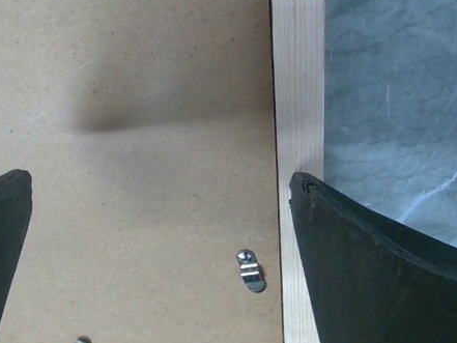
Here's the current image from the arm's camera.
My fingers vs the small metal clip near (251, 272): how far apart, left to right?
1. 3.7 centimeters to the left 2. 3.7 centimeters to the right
2
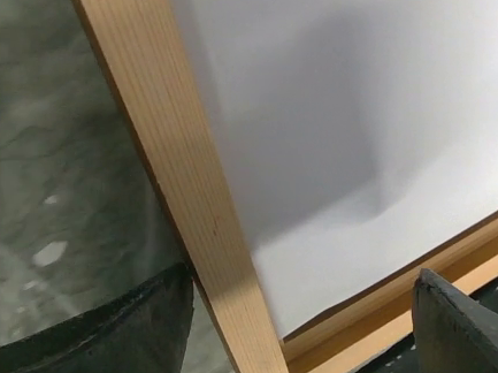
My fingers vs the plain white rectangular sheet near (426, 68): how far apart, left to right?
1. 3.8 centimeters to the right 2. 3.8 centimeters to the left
1
